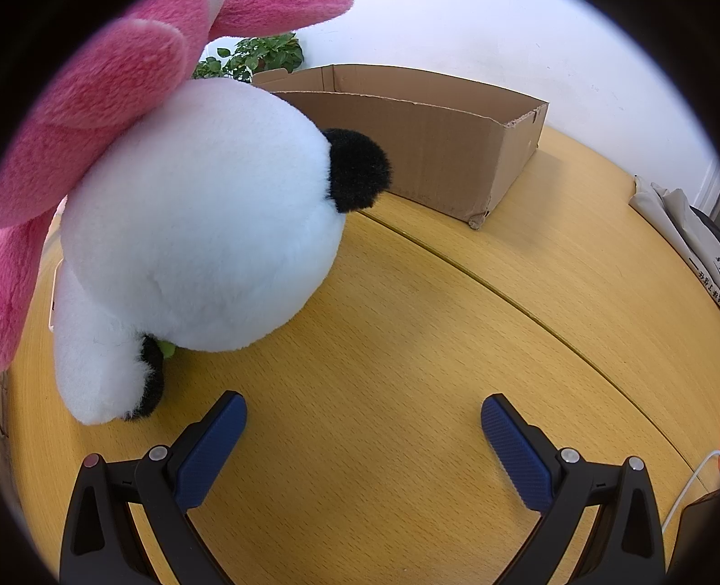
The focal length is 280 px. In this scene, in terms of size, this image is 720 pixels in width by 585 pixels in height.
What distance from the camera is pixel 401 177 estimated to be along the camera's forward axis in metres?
0.201

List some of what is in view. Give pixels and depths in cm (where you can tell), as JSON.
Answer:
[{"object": "white cable", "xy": [692, 478]}, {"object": "pink plush", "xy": [98, 115]}, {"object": "box", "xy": [433, 129], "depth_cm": 15.2}]

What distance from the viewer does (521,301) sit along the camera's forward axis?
0.151m

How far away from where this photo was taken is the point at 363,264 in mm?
171

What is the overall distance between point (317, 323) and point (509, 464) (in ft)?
0.367

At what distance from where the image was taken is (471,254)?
176 millimetres

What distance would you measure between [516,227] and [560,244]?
1.73 inches

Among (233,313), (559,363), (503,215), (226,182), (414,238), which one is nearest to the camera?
(226,182)

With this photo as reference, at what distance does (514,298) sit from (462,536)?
0.438 feet

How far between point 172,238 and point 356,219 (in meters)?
0.149

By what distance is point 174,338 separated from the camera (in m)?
0.090

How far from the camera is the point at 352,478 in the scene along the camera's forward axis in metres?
0.095

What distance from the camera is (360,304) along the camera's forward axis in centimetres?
15.1

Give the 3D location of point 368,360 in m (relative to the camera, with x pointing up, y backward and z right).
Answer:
(-0.032, -0.130, 0.004)

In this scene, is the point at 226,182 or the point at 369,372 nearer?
the point at 226,182

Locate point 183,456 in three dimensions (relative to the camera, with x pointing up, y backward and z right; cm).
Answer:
(-4.8, -6.1, -5.4)

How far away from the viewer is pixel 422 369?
12.6cm

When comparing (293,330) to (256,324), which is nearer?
(256,324)
